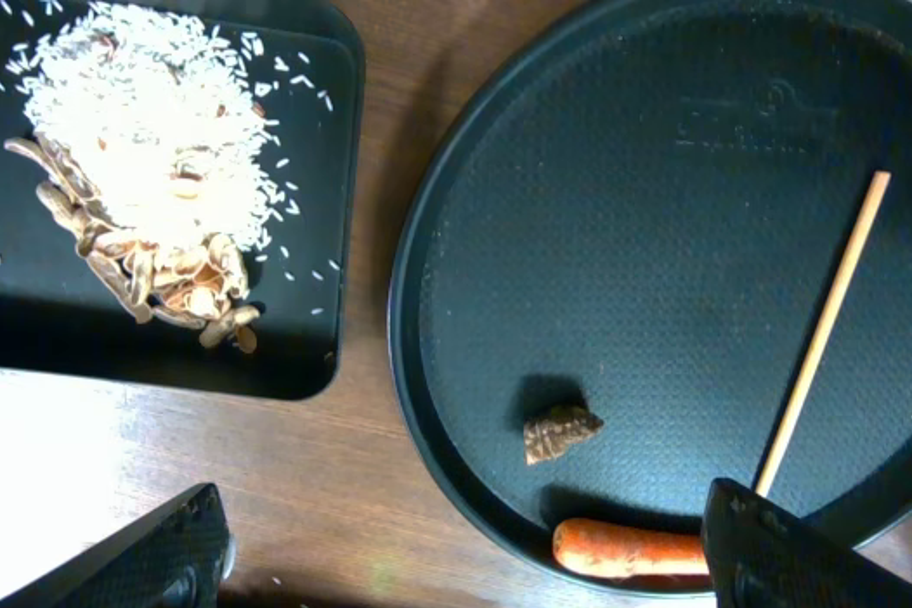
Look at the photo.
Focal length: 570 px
Operator: In which direction and by how much should the end effector translate sideways to align with the black tray at x=19, y=314? No need to be exact. Write numbers in words.
Robot: Left: twenty-five centimetres
Operator: What advance is still needed to bring the fingertips level with the black tray at x=19, y=314? No need to be exact. Write numbers in words.
Robot: Twenty centimetres
